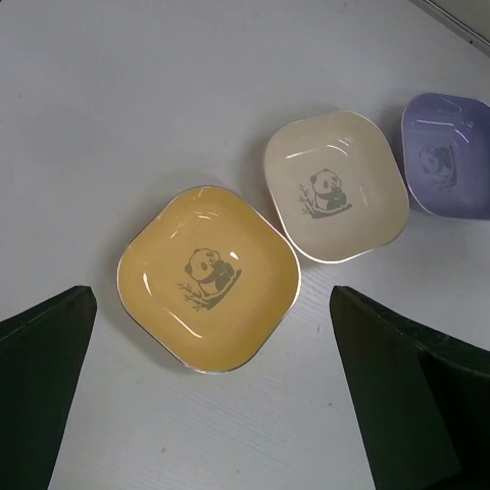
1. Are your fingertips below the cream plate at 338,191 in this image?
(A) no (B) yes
B
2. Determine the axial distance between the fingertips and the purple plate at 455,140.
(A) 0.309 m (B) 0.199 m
A
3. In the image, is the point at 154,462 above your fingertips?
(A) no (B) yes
A
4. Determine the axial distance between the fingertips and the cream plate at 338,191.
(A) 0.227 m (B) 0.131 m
A
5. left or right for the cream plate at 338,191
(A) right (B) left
A
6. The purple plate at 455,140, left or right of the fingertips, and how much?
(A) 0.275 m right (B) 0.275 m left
A
